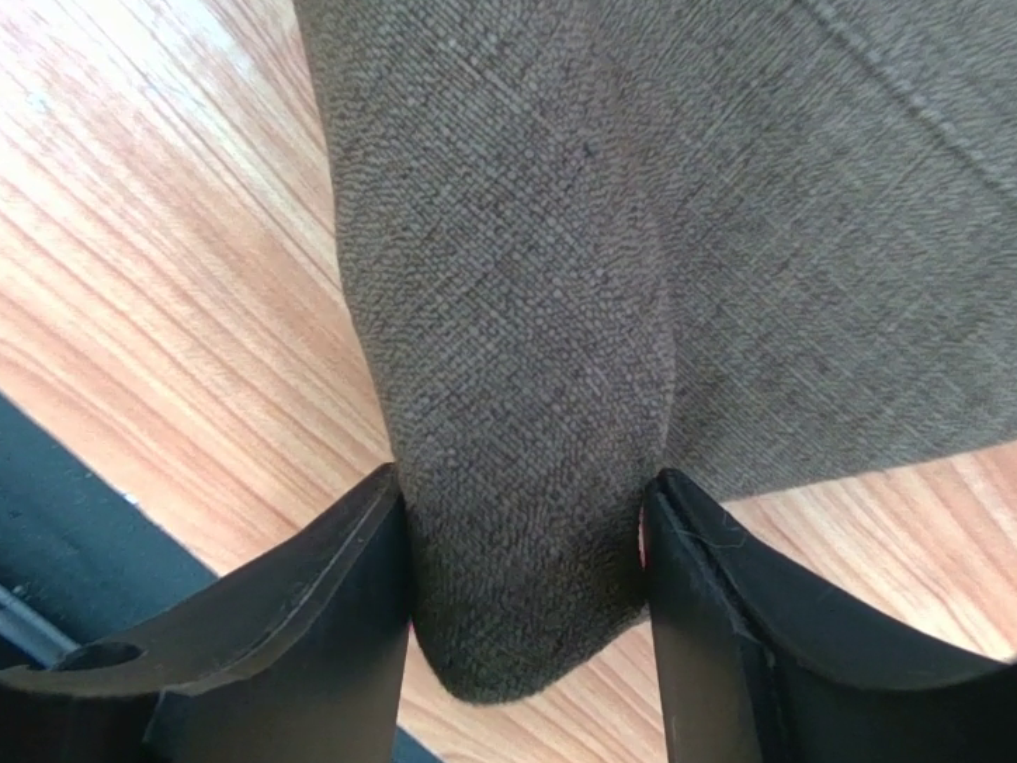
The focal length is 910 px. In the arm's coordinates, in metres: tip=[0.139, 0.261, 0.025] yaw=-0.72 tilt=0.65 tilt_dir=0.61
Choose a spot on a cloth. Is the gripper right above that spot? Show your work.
Cloth: pixel (853, 180)
Spot straight below the gripper: (528, 490)
Gap right in the picture ≈ 0.060 m
Gap up in the picture ≈ 0.049 m
Picture right, in the arm's axes = (cos(yaw), sin(yaw)) = (cos(-0.72), sin(-0.72)) = (0.752, -0.659)
Picture up, in the arm's axes = (-sin(yaw), cos(yaw)) = (0.659, 0.752)
Move = gap right × picture right + gap up × picture up = 0.060 × (0.752, -0.659) + 0.049 × (0.659, 0.752) = (0.077, -0.003) m
New position = tip + move = (0.139, 0.261) + (0.077, -0.003) = (0.216, 0.258) m
Length of the move = √(0.077² + (-0.003)²) = 0.077 m
Lined up (within 0.02 m)? 0.077 ≥ 0.02, so no
